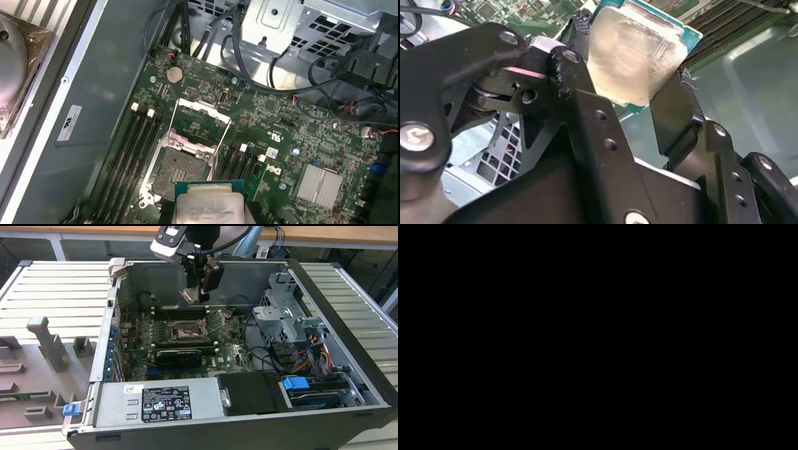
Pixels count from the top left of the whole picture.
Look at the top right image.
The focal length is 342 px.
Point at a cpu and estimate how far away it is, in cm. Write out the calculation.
Position in the image: (638, 53)
Endpoints: (592, 16), (668, 78)
Span in the image = √((668 - 592)² + (78 - 16)²) = 98 px
Physical span ≈ 4.4 cm
Distance = focal length × physical span / span in the image = 342 × 4.4 / 98 = 15.4 cm
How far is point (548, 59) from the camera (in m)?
0.114
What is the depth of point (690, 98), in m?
0.135
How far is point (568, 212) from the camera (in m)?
0.066
